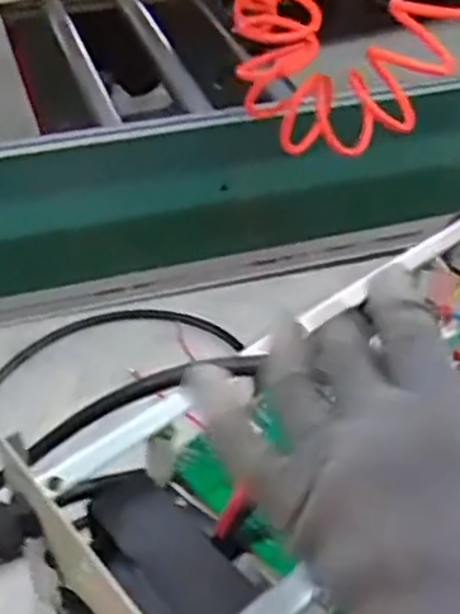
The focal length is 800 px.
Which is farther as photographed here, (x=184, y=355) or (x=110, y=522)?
(x=184, y=355)

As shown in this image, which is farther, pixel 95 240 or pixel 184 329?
pixel 95 240

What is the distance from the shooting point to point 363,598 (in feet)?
0.850

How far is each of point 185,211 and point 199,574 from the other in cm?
72.7

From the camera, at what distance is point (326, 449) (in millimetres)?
277

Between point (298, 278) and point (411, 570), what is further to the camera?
point (298, 278)

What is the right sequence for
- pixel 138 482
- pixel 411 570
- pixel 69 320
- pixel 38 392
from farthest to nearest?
pixel 69 320 → pixel 38 392 → pixel 138 482 → pixel 411 570

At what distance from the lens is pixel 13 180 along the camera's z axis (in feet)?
3.937

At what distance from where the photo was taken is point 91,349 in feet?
2.819

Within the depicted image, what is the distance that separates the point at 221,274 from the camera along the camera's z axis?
982 mm

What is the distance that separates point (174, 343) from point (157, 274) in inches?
5.25

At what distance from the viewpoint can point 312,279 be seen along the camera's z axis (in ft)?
3.165

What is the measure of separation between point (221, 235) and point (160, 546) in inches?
28.35

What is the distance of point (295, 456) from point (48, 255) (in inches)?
32.58

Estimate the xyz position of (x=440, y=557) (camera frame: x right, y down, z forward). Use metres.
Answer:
(0.064, 0.077, 0.248)

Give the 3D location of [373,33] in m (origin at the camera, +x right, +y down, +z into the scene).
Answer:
(0.261, -0.501, 1.505)

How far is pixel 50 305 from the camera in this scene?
0.930 meters

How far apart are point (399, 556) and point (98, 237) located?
864 mm

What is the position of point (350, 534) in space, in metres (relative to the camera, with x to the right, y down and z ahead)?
(0.039, 0.074, 0.260)

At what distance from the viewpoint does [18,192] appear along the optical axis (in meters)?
1.206

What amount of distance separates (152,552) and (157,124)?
0.935 m

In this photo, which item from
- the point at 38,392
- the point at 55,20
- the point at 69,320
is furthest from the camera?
the point at 55,20

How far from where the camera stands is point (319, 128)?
2.532ft
